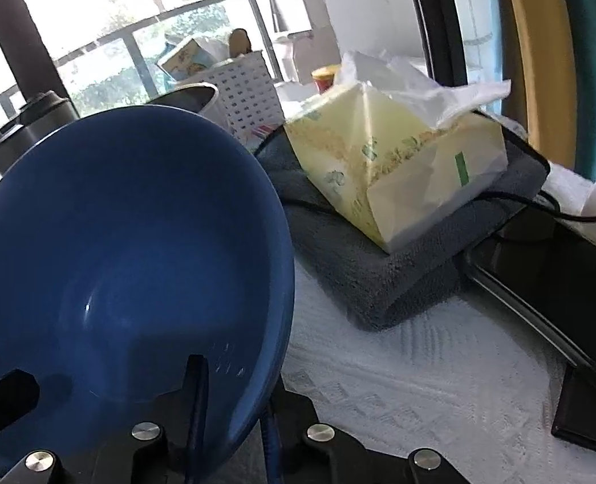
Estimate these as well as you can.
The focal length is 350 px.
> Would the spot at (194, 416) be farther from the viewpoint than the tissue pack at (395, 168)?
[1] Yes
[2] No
[2]
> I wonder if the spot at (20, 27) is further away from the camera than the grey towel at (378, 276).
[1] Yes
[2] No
[1]
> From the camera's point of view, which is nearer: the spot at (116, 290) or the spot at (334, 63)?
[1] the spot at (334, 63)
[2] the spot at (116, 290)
[2]
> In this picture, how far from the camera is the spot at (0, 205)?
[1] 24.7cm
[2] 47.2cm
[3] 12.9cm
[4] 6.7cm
[3]
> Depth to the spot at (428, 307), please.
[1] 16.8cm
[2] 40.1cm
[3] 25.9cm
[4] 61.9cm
[1]
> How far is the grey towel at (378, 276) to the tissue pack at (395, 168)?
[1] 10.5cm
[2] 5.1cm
[2]
